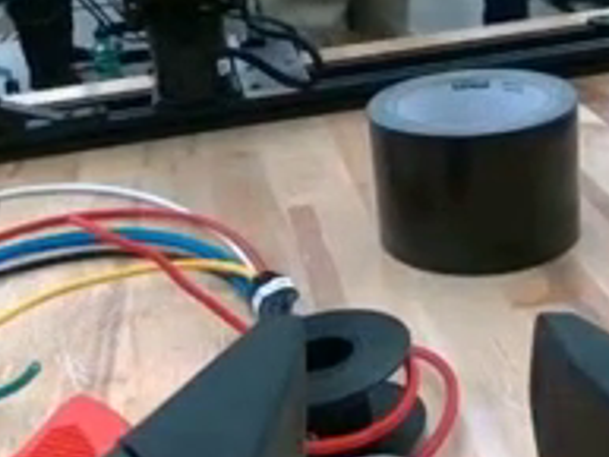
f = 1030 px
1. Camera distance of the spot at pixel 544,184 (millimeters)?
Approximately 484 millimeters
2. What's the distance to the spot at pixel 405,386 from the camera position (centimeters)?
Approximately 36.6 centimeters
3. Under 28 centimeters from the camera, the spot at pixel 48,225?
No
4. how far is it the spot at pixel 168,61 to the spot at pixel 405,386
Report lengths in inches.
Approximately 16.9 inches
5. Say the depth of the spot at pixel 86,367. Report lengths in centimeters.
Approximately 46.4 centimeters
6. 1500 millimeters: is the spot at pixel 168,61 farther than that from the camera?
No
